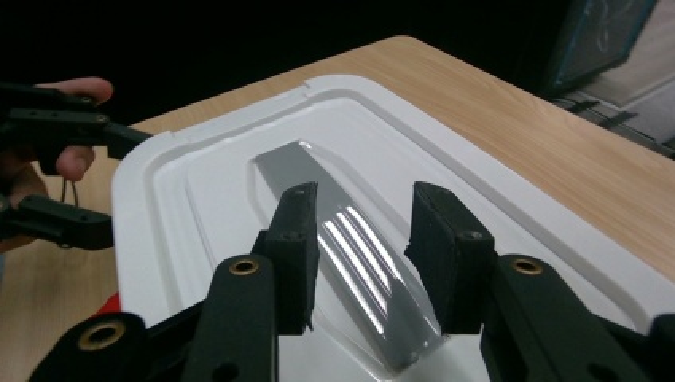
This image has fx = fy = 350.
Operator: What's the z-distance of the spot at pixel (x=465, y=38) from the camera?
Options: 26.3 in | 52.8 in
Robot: 52.8 in
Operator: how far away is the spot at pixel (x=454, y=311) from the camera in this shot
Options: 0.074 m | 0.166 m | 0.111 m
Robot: 0.074 m
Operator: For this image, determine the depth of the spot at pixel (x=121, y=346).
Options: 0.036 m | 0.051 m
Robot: 0.051 m
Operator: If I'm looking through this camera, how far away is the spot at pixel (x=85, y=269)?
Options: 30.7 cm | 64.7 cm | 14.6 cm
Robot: 30.7 cm
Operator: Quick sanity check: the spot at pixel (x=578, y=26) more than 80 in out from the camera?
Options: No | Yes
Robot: No
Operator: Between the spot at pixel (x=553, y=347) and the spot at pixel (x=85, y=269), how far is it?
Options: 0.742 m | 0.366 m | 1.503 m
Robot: 0.366 m
